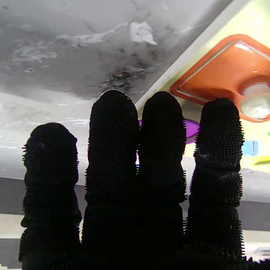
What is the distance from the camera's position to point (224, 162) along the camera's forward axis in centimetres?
9.1

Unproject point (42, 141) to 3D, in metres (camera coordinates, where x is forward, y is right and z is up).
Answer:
(0.090, -0.039, -0.003)

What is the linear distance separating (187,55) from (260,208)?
0.697 meters

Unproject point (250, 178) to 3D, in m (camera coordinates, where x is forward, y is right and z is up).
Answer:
(0.281, 0.165, -0.063)

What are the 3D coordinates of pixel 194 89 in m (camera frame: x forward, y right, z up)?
(0.086, 0.025, 0.019)

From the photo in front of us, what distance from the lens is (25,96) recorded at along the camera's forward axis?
11.0cm

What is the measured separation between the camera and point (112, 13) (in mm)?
61

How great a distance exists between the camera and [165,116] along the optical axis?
0.289ft

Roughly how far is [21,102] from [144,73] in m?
0.072

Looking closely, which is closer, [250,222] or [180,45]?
[180,45]

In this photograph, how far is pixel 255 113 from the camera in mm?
78

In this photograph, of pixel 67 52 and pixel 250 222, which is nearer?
pixel 67 52

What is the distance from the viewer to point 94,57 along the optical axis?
7.9cm

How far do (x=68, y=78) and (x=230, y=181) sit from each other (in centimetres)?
8.8

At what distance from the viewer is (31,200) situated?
96mm

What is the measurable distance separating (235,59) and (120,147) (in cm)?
5.3

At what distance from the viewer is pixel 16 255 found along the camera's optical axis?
0.363m

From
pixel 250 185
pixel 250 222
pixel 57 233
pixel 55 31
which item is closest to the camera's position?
pixel 55 31

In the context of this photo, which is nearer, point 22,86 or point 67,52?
point 67,52

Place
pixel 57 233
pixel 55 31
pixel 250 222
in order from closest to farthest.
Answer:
pixel 55 31 → pixel 57 233 → pixel 250 222

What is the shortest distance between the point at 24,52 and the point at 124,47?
0.038 metres

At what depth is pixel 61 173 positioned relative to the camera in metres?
0.096
